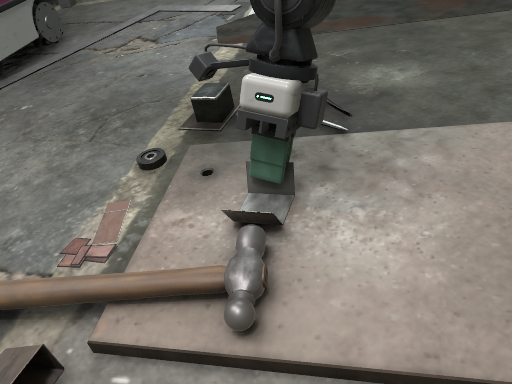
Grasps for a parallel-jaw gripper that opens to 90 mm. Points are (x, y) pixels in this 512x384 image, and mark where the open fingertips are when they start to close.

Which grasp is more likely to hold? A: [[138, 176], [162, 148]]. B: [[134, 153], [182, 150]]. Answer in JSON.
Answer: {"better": "A", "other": "slips"}

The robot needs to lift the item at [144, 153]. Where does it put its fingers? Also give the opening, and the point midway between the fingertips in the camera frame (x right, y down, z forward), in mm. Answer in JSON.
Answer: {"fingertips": [[131, 169], [174, 154]], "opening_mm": 64, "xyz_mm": [-148, -44, 659]}

